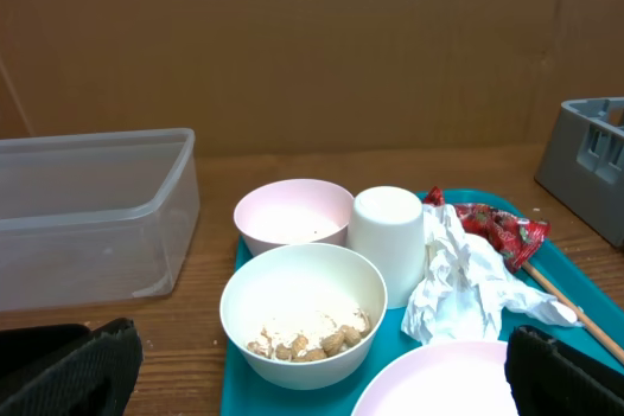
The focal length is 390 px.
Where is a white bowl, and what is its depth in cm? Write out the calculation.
Location: (301, 273)
Edge pixels: (269, 381), (329, 245)
Size in the image = √((329 - 269)² + (381 - 245)²) = 149 px
Actual size ≈ 11.5 cm
Distance = focal length × actual size / size in the image = 390 × 11.5 / 149 = 30.1 cm
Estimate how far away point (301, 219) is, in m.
0.430
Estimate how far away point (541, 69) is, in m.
0.568
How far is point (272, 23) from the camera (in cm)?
52.1
